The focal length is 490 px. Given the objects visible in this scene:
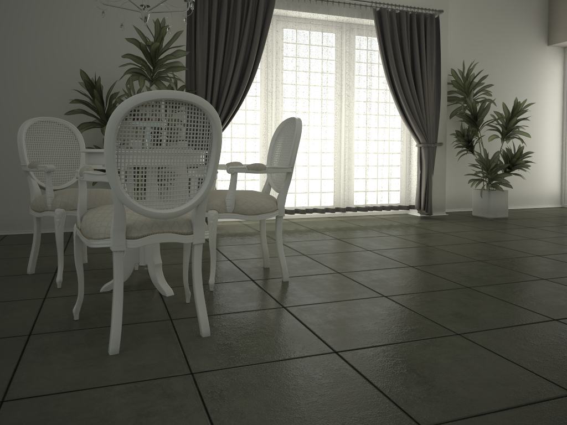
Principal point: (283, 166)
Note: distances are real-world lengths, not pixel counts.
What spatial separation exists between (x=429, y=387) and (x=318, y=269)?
1.76 meters

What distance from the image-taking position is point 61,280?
291cm

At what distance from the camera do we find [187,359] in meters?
1.92

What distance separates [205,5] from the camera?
5184 mm

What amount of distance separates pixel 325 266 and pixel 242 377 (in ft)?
5.94

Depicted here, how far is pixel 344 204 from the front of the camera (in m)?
5.96

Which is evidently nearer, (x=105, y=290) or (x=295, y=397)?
(x=295, y=397)

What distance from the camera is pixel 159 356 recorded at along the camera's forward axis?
6.40 feet

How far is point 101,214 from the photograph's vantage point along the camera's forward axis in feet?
7.12

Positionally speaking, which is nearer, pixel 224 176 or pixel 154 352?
pixel 154 352

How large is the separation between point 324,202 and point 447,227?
1.42 metres

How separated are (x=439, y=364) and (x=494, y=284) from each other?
4.54 feet

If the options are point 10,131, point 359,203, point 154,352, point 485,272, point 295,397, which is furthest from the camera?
point 359,203

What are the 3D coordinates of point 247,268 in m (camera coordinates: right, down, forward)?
(-0.26, 0.72, 3.46)

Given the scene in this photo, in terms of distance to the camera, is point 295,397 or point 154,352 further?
point 154,352

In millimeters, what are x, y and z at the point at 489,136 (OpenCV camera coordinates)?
(3038, -441, 7201)

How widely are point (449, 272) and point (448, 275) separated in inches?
4.0

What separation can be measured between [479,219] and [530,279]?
3.10 meters

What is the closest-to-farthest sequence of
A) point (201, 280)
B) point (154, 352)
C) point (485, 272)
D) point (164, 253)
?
point (154, 352) → point (201, 280) → point (485, 272) → point (164, 253)

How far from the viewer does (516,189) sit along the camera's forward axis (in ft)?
24.3

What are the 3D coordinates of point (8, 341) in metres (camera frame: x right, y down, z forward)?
(-1.18, 0.75, 2.09)

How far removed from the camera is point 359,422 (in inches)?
58.2

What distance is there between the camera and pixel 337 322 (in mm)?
2349
